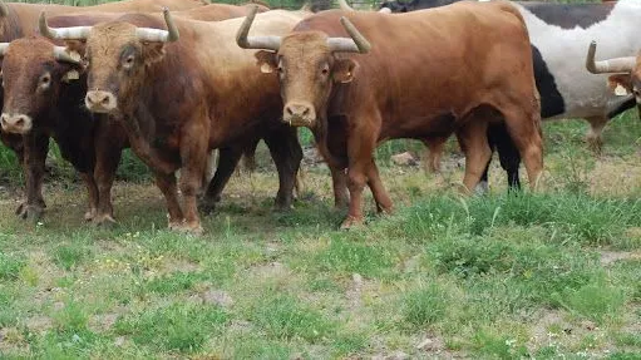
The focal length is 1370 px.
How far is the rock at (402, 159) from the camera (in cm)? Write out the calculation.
Edges: (391, 159), (417, 159)
True span: about 26.6 cm
Apparent span = 417 - 391 = 26 px
Distance = focal length * true span / apparent span = 1370 * 26.6 / 26 = 1401.6 cm
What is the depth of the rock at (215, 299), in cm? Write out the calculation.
Edges: (201, 294), (233, 301)
True span: about 19.7 cm
Apparent span = sqrt((233 - 201)^2 + (301 - 294)^2) = 33 px
Distance = focal length * true span / apparent span = 1370 * 19.7 / 33 = 817.8 cm
